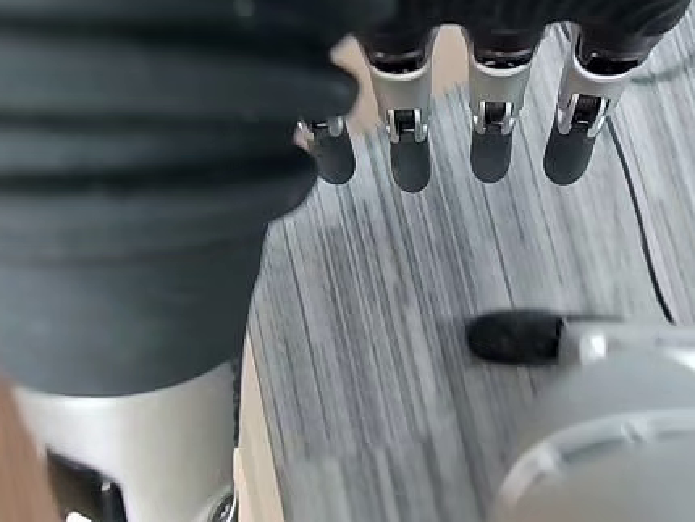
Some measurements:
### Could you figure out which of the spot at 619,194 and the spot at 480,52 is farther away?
the spot at 619,194

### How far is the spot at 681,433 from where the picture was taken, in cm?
roughly 17.6 cm

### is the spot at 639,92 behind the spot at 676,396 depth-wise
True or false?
true

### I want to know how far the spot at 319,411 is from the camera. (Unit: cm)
roughly 62.6 cm

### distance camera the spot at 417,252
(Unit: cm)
roughly 61.3 cm

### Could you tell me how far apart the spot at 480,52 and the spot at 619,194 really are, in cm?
roughly 50.9 cm

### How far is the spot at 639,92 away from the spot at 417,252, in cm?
roughly 30.3 cm

